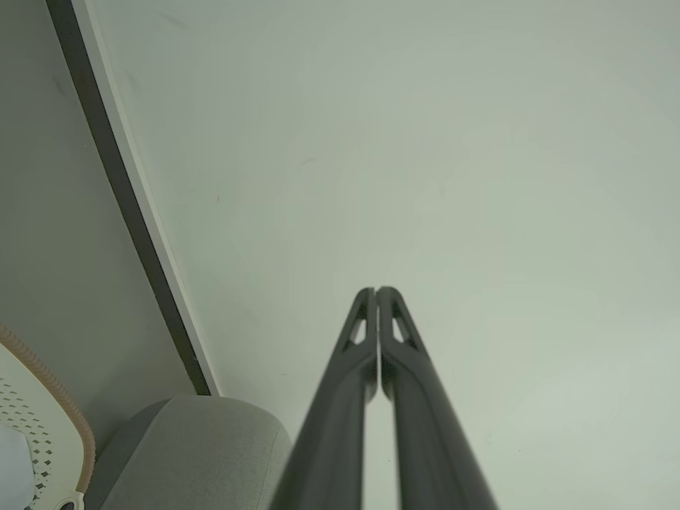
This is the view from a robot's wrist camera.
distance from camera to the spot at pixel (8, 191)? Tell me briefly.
In this image, the depth of the spot at pixel (8, 191) is roughly 19.6 in.
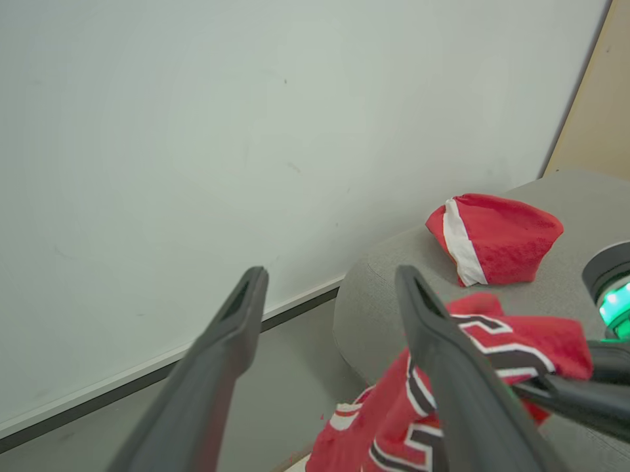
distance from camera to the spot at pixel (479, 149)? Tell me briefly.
In this image, the depth of the spot at pixel (479, 149) is roughly 43.8 in.
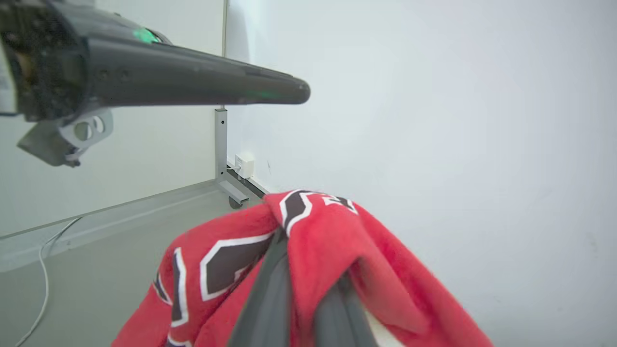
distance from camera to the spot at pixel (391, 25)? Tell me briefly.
In this image, the depth of the spot at pixel (391, 25) is roughly 21.1 in.
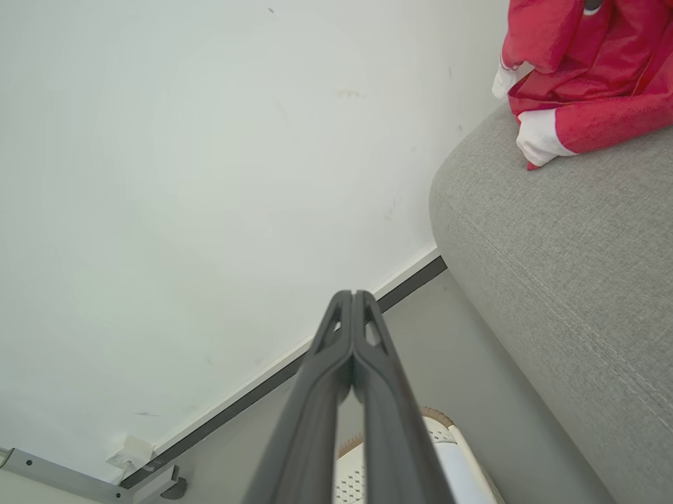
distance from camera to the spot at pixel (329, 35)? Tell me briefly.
In this image, the depth of the spot at pixel (329, 35) is roughly 22.0 in.
